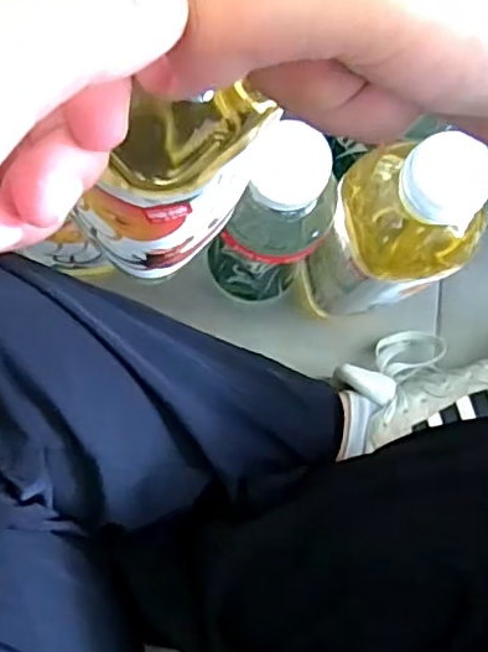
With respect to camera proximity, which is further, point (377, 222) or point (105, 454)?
point (377, 222)

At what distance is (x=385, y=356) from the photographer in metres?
0.500

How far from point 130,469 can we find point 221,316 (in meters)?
0.213

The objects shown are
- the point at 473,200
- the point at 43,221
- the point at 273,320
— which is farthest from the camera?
the point at 273,320

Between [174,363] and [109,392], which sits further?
[174,363]

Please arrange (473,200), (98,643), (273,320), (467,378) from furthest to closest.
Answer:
(273,320) > (467,378) > (98,643) > (473,200)

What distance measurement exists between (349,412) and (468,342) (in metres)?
0.152

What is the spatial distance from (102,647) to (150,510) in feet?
0.233

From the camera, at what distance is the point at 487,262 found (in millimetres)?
554

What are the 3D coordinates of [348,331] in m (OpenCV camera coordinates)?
(0.083, 0.004, 0.557)

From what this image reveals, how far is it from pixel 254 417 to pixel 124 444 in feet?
0.299

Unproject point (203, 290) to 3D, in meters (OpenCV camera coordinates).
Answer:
(-0.031, -0.027, 0.534)

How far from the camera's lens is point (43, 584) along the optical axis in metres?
0.335

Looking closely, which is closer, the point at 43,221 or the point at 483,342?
the point at 43,221

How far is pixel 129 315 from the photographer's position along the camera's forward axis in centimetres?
38.9

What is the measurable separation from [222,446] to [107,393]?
77mm

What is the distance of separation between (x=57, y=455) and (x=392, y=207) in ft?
0.680

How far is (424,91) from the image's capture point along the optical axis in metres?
0.125

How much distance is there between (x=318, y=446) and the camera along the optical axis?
434 millimetres

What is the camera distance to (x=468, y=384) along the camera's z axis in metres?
0.470

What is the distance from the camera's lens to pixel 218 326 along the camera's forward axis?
21.44 inches

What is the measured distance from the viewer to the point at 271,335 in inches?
21.83

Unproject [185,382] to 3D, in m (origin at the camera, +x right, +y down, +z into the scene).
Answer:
(-0.031, 0.030, 0.376)
